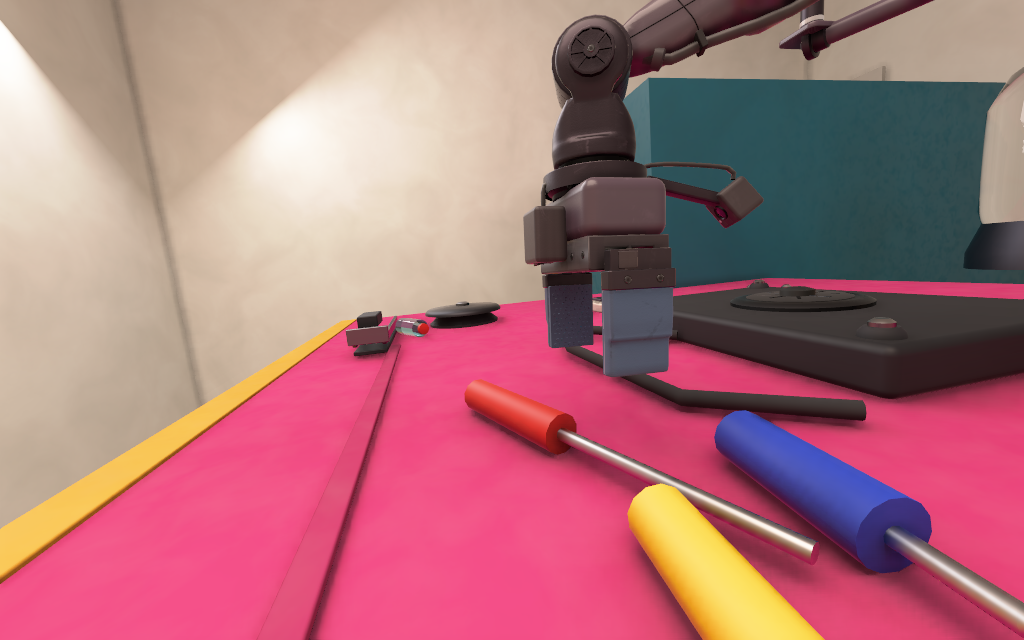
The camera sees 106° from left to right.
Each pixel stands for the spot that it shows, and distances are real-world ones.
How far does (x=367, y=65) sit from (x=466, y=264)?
4.281 ft

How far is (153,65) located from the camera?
2.087 meters

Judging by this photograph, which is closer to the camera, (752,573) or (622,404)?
(752,573)

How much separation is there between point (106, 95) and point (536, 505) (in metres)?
2.857

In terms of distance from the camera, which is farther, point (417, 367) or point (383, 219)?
point (383, 219)

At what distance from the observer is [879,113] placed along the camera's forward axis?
5.075 ft

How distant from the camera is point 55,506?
27.7 cm

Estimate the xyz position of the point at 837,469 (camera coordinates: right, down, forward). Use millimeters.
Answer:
(158, 72, 188)

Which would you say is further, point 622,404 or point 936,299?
point 936,299

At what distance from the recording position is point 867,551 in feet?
0.547

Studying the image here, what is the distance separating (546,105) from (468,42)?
60.7 cm

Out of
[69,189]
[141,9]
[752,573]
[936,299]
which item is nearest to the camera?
[752,573]

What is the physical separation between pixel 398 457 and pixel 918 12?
3.728m

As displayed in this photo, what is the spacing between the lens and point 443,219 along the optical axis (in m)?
2.514

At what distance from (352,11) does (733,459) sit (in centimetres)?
295.7

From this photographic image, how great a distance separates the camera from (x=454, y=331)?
2.972 ft

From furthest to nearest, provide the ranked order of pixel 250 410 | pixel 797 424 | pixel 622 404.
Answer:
pixel 250 410 > pixel 622 404 > pixel 797 424

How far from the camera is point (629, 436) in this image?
1.036ft

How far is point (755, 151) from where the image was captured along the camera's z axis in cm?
144.7

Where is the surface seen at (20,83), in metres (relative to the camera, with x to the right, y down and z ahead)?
(-1.868, -0.899, 1.471)

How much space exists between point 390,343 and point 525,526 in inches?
23.89

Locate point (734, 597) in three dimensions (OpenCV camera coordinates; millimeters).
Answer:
(75, 94, 131)

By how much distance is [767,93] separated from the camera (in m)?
1.427
